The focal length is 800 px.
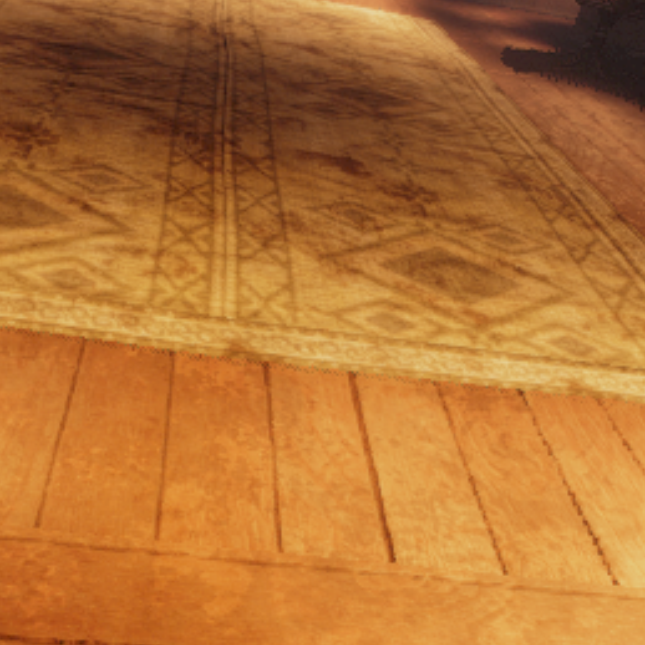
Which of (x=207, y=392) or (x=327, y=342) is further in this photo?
(x=327, y=342)

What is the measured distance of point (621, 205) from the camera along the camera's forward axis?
157 inches

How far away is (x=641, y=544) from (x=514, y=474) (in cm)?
32

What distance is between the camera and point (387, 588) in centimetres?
155

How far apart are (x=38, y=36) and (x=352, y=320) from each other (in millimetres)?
2940

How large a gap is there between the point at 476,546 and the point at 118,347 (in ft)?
3.40

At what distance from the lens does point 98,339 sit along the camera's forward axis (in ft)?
6.86

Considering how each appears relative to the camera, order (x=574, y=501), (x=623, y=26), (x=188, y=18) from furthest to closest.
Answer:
1. (x=623, y=26)
2. (x=188, y=18)
3. (x=574, y=501)

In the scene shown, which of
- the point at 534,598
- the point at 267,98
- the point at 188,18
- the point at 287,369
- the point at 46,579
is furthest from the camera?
the point at 188,18

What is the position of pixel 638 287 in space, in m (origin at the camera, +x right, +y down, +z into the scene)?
(1.12, -0.10, 3.07)

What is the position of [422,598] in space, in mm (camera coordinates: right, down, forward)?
(194, 555, 1547)

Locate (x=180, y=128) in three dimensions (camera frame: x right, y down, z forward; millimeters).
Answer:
(-630, -810, 3543)

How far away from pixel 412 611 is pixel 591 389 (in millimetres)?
1089

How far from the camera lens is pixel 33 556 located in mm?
1410

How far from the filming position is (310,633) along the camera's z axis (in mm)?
1407

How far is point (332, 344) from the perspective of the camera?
2.26 m

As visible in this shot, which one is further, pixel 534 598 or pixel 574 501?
pixel 574 501

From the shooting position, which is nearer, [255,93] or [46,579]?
[46,579]

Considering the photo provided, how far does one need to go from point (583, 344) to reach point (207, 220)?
4.24 ft

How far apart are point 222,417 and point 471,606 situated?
73 cm

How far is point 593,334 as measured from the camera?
266 centimetres

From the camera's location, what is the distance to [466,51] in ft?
21.4

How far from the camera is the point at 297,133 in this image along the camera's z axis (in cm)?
380
